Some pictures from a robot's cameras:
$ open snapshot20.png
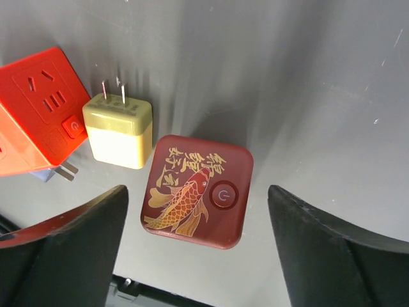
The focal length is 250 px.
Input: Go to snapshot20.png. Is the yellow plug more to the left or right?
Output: Left
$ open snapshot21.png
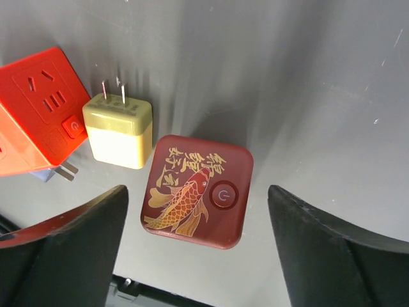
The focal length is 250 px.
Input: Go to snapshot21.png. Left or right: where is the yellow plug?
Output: Left
